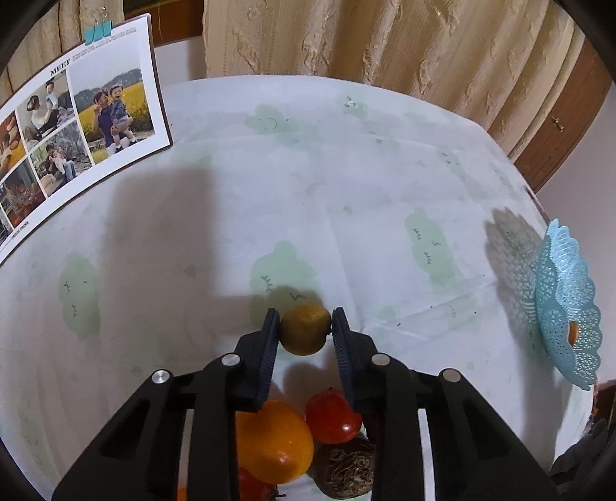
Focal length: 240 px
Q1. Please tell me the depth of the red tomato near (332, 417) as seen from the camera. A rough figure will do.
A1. 9 cm

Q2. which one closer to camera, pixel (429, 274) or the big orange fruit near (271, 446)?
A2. the big orange fruit near (271, 446)

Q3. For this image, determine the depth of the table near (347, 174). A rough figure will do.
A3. 19 cm

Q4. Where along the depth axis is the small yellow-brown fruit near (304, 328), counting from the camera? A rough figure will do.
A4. 11 cm

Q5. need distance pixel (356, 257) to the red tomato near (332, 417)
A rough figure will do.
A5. 10 cm

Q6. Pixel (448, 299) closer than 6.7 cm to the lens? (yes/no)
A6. no

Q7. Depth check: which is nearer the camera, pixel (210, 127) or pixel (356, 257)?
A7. pixel (356, 257)

